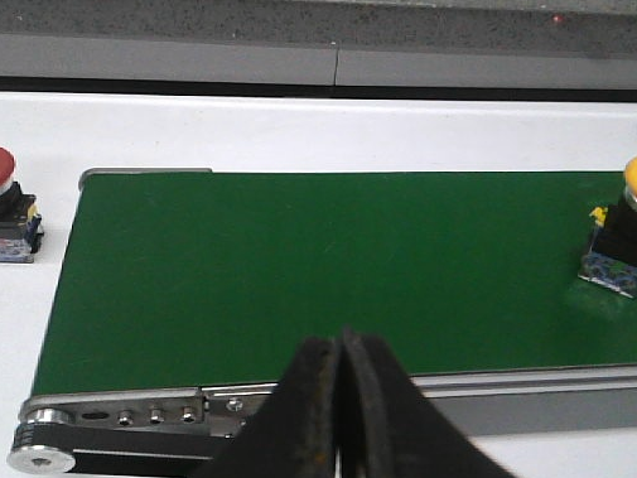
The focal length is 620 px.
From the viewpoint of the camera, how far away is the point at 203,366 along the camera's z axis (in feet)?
0.998

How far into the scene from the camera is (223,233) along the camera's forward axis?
0.364 m

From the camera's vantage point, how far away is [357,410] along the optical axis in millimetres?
93

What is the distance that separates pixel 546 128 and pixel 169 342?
0.409m

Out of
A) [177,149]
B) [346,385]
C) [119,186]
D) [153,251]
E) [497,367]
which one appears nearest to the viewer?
[346,385]

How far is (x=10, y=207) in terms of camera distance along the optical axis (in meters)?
0.399

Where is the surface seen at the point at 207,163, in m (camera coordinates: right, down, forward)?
(-0.089, -0.061, 0.504)

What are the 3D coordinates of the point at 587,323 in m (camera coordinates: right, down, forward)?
(0.146, 0.046, 0.336)

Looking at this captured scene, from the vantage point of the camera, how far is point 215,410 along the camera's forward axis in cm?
30.0

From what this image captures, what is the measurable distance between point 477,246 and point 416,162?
0.169 m

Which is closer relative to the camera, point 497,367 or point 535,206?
point 497,367

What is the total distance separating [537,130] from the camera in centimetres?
56.3

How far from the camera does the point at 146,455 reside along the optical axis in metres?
0.287

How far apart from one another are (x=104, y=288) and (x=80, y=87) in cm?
28.9

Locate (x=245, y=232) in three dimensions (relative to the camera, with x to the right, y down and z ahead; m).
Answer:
(-0.043, -0.004, 0.366)

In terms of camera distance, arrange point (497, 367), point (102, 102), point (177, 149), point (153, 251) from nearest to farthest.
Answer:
1. point (497, 367)
2. point (153, 251)
3. point (177, 149)
4. point (102, 102)

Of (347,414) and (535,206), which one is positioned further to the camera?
(535,206)

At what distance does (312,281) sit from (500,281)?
10.7 cm

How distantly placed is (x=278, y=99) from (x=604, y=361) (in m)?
0.364

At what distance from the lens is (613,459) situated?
0.357m

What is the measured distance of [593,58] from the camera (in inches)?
22.17

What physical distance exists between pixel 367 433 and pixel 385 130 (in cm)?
48.7

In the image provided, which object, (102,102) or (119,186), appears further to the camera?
(102,102)
